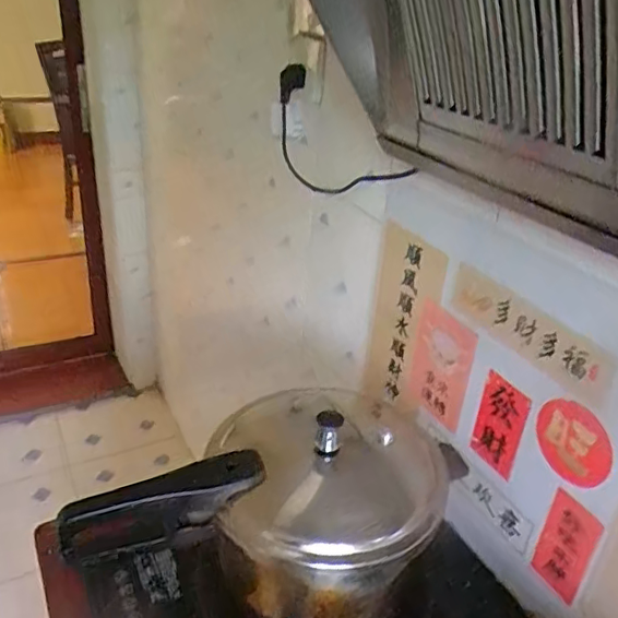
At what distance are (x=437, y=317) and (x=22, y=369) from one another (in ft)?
6.08

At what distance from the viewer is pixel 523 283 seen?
64.2cm

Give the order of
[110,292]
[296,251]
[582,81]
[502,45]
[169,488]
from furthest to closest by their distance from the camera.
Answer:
[110,292]
[296,251]
[169,488]
[502,45]
[582,81]

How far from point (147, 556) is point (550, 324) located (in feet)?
1.70

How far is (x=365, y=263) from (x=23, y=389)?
161.0cm

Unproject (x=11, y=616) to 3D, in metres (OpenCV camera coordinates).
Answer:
(-0.738, 0.763, 1.537)

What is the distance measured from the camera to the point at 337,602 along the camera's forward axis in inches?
22.10

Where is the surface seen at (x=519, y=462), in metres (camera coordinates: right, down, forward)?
(0.236, 0.172, 0.696)

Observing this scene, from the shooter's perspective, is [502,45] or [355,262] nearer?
[502,45]

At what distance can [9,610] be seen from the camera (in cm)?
155.2

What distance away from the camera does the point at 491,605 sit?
717 mm

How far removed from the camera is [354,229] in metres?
1.06

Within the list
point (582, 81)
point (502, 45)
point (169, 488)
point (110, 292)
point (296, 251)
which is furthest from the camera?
point (110, 292)

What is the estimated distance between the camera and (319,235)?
1.08 meters

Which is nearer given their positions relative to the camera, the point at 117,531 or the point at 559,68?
the point at 559,68

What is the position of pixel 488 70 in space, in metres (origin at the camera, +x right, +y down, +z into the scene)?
(0.157, -0.208, 0.540)

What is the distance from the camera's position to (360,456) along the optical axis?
73.8 cm

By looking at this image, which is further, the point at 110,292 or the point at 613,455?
the point at 110,292

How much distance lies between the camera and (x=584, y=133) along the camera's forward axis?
1.535ft

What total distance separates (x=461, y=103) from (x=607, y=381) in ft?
0.96

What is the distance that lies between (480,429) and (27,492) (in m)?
1.58

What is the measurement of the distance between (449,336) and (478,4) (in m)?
0.39

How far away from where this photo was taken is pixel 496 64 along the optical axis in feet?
1.73
